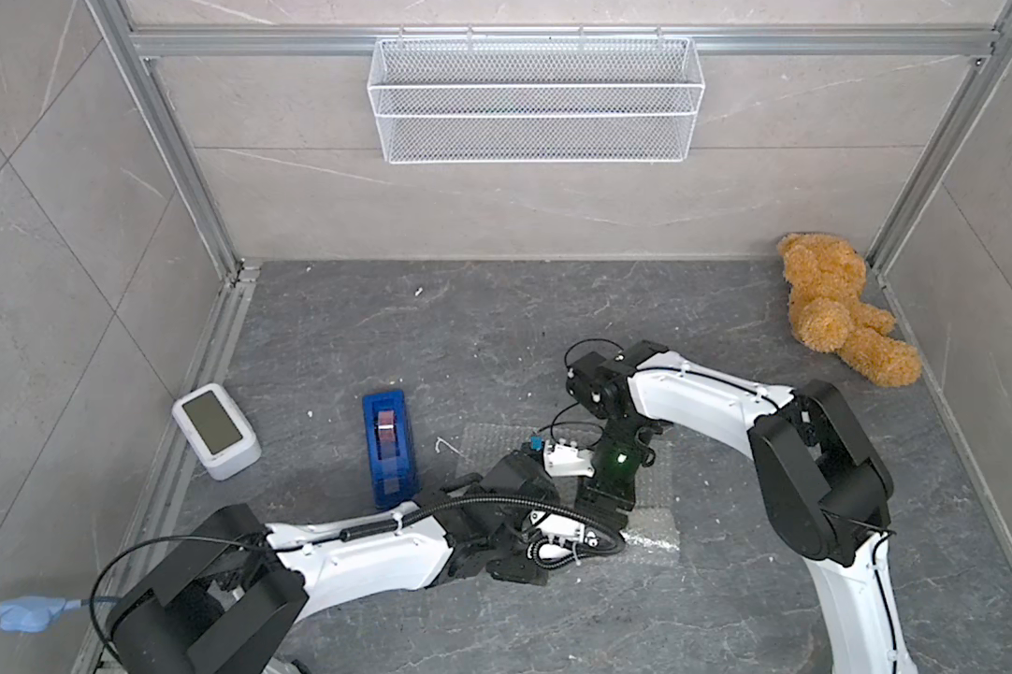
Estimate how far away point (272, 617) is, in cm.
43.5
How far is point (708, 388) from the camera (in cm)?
65.7
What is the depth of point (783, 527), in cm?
58.8
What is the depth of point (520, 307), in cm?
117.5
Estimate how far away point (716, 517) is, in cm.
92.7
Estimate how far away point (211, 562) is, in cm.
46.3
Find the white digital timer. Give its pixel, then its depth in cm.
(216, 427), 96.6 cm
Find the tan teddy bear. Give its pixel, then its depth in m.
(819, 302), 0.967 m
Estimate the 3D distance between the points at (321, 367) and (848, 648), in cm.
80.9
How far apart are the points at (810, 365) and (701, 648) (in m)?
0.491
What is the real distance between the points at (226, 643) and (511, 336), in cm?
74.0
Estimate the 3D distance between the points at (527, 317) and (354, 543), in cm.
66.7
